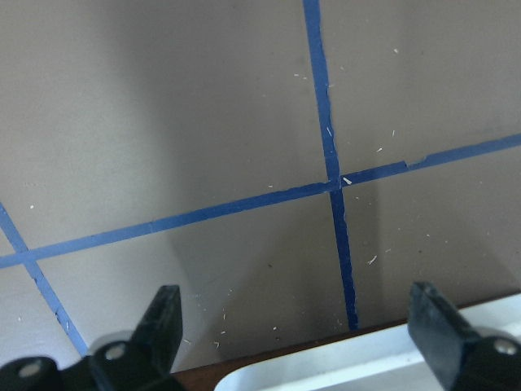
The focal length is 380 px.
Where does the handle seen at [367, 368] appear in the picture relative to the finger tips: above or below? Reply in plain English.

The handle seen at [367, 368] appears below the finger tips in the picture.

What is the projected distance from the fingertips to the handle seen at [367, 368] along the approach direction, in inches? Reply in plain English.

Depth-wise, along the approach, the handle seen at [367, 368] lies in front of the fingers by 2.8 inches.

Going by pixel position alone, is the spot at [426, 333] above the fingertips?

No.

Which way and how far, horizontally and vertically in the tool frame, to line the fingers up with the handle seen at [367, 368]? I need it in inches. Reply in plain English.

In the end effector's frame, pointing the fingers straight at the handle seen at [367, 368] calls for a shift of 2.0 inches right and 3.5 inches down.

